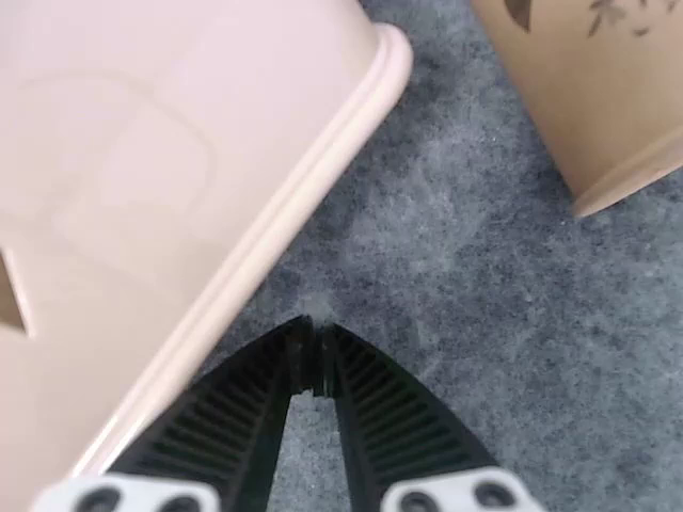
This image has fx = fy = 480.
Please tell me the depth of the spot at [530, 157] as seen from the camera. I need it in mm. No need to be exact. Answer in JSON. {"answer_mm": 141}
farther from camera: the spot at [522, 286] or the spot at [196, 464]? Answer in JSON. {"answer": "spot at [522, 286]"}
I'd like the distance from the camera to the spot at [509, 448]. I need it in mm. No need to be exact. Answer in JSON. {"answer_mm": 132}
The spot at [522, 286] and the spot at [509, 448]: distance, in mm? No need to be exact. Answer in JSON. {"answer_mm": 44}
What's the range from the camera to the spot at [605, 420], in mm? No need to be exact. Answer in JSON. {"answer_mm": 132}
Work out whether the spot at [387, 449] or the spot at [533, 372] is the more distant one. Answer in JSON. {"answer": "spot at [533, 372]"}
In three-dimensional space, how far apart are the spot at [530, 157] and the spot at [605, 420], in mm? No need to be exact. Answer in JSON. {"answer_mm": 76}
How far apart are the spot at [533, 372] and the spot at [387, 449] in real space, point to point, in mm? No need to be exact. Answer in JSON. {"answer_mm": 67}
